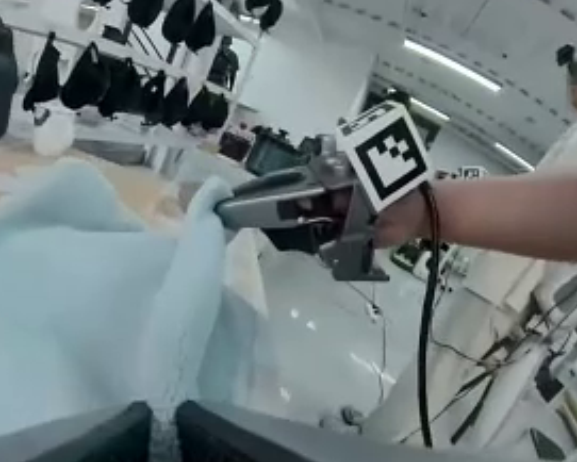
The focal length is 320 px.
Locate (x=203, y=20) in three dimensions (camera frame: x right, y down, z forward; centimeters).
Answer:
(-35.9, -109.7, 147.6)

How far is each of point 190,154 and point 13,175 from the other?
1470 millimetres

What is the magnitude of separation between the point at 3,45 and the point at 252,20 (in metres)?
2.125

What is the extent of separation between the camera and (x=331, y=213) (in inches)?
12.27

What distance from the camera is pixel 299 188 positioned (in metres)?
0.303

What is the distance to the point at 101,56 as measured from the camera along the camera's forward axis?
102.5cm

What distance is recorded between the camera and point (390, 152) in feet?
0.913

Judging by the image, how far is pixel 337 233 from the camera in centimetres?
32.5

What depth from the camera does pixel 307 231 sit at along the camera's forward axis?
349 millimetres

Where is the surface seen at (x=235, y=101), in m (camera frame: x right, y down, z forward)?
(-0.348, -0.966, 2.316)

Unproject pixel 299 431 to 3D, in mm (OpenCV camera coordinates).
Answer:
(6, 57, 88)

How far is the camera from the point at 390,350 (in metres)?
2.459

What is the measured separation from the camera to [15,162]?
1.323 feet

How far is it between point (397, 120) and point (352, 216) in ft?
0.286

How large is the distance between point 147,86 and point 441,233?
1486 mm

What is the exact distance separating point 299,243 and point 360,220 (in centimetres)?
8.9

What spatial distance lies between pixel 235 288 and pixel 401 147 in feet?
0.815

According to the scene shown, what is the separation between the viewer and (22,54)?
747 millimetres

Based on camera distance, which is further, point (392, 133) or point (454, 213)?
point (454, 213)
